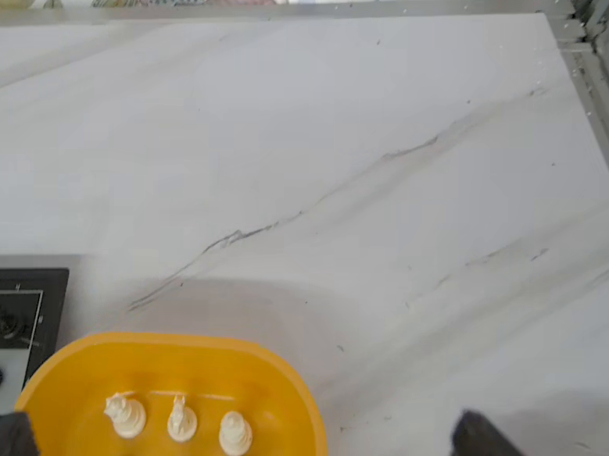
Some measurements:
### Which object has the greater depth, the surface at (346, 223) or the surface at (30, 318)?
the surface at (346, 223)

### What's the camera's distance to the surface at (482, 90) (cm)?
roughly 46.1 cm

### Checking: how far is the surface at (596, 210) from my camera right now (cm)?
roughly 41.6 cm

